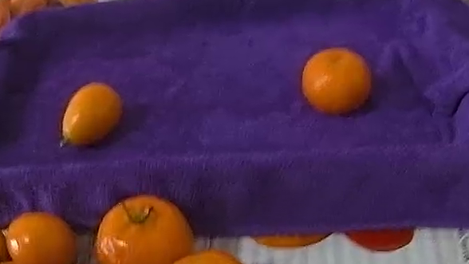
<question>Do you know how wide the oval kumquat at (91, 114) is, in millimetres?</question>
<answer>35 mm</answer>
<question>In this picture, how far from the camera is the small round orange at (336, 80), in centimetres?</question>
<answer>27.6 cm</answer>
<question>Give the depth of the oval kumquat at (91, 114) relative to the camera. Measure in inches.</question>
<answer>11.1 in</answer>
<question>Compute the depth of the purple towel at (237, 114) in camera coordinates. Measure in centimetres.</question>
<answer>30.2 cm</answer>
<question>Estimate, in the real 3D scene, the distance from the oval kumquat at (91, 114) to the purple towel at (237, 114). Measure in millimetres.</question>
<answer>89 mm</answer>
